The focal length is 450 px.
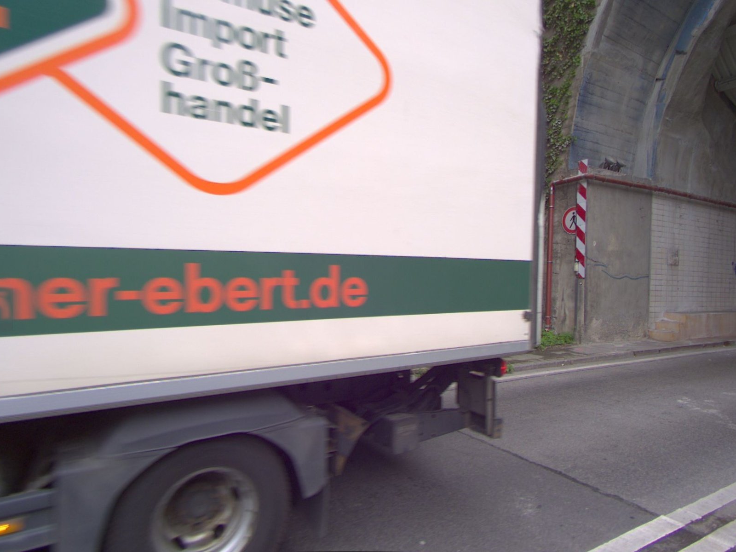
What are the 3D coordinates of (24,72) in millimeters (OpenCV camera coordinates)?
(-1158, -657, 1492)

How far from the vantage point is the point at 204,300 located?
1.84 metres

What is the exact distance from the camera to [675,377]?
7144mm

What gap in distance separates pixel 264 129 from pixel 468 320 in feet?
4.91

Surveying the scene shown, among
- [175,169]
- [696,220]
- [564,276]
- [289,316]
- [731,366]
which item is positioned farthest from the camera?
[696,220]

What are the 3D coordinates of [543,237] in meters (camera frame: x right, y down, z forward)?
(1.12, -0.24, 2.95)

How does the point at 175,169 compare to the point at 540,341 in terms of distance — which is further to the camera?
the point at 540,341

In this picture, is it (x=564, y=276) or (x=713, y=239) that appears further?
(x=713, y=239)

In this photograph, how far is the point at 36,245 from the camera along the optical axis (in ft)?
4.86

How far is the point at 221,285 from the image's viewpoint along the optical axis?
1.85 m

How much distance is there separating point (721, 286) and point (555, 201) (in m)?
13.7

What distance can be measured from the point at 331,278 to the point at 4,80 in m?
1.37

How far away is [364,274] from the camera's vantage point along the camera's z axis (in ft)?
7.26

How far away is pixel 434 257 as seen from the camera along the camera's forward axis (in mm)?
2474

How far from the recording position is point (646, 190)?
11325 mm

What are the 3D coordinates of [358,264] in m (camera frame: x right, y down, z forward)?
(-0.05, -0.05, 2.21)

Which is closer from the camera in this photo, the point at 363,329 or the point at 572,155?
the point at 363,329

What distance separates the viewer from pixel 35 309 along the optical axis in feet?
4.85

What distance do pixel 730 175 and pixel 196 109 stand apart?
53.6 ft

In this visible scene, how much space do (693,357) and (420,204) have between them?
361 inches

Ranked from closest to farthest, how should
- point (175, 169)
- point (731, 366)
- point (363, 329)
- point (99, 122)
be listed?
point (99, 122)
point (175, 169)
point (363, 329)
point (731, 366)

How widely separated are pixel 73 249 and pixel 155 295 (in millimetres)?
313

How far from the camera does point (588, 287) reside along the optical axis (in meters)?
3.19
